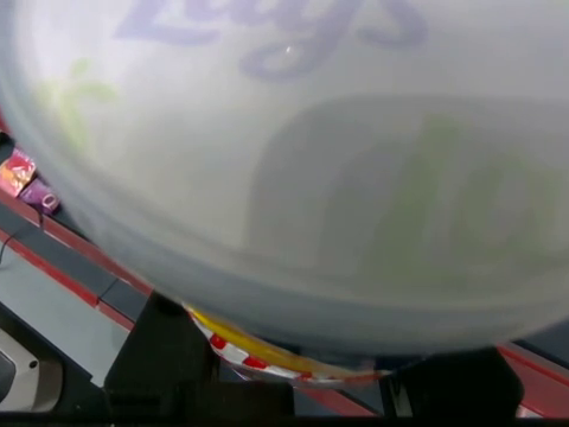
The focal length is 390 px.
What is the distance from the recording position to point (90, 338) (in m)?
1.185

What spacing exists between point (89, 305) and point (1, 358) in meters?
0.932

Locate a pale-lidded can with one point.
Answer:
(319, 154)

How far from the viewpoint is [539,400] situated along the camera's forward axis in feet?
0.931

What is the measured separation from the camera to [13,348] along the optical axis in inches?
15.12

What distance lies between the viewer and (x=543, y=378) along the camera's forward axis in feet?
0.896

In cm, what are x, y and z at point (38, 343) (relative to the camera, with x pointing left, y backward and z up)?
(25.3, -39.3, -13.4)

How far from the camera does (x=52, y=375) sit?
14.69 inches

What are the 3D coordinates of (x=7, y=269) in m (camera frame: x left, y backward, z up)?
(0.953, -1.307, -0.194)

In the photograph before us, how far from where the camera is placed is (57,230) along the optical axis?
0.848 m

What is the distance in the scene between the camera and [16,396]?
0.356m

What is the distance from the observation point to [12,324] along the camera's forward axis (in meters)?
0.405
